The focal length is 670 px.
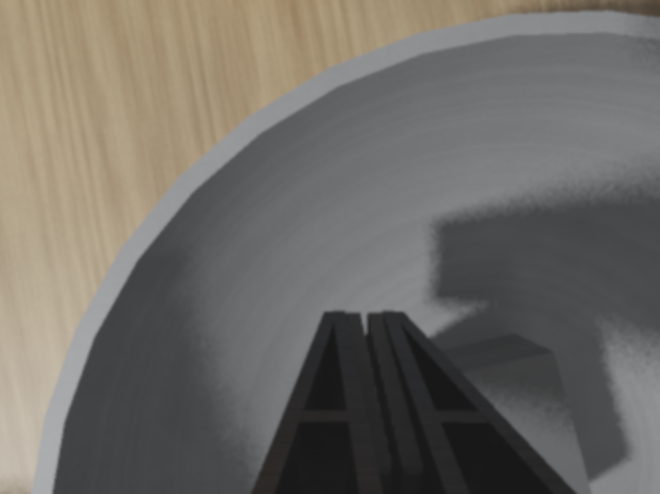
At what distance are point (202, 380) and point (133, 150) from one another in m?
0.056

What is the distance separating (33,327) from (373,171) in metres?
0.085

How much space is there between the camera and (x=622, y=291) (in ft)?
0.454

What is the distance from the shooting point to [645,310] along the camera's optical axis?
138 mm

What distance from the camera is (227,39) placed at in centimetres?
14.7

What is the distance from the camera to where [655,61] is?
99 mm

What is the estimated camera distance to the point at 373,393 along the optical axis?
0.077 m

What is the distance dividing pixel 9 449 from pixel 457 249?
10.8cm

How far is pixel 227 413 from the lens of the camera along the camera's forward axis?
130mm

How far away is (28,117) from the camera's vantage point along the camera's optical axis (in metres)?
0.148

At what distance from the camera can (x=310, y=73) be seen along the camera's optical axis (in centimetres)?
14.7

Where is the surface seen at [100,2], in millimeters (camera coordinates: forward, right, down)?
(148, -52, -56)

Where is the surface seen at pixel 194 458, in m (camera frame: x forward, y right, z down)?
(0.126, -0.026, 0.040)
